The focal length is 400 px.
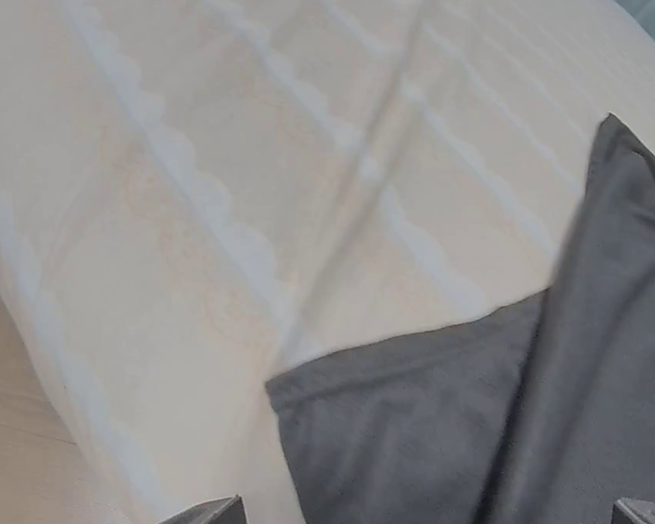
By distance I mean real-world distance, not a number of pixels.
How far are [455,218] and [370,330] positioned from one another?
8.0 cm

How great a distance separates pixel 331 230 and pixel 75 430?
12.1 cm

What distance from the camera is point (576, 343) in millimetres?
159

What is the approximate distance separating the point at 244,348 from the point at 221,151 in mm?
86

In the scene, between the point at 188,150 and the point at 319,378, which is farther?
the point at 188,150

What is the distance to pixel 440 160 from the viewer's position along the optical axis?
0.210 metres

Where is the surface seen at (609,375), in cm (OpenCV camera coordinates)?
(13.9, 5.5, 16.1)

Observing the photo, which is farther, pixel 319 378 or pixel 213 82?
pixel 213 82

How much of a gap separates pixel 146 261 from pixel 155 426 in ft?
0.184

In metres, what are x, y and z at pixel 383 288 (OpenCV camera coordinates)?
(0.022, 0.010, 0.158)

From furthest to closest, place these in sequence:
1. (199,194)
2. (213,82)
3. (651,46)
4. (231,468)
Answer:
(651,46) > (213,82) > (199,194) > (231,468)

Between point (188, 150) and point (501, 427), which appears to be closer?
point (501, 427)

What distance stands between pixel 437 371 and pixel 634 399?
122mm

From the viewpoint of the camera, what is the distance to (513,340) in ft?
0.510

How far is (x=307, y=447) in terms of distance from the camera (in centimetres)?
11.6

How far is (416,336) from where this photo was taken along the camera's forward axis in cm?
14.8

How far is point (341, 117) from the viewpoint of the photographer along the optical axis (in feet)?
0.663

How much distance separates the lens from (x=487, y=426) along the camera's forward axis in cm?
13.1

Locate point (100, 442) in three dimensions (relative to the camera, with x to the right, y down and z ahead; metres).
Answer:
(-0.077, 0.055, 0.119)

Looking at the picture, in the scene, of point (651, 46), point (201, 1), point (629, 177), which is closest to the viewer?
point (201, 1)

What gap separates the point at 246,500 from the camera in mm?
109

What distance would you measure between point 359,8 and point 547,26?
307 millimetres

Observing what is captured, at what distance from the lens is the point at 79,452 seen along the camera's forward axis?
13.2cm
